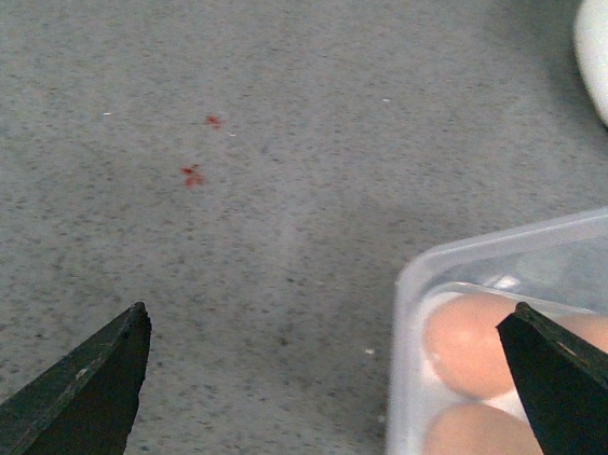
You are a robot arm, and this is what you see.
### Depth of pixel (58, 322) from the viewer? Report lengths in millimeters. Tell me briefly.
About 194 millimetres from the camera.

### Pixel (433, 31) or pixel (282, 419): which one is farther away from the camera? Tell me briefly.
Pixel (433, 31), by depth.

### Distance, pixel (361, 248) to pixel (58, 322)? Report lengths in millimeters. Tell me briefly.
Somewhere around 157 millimetres.

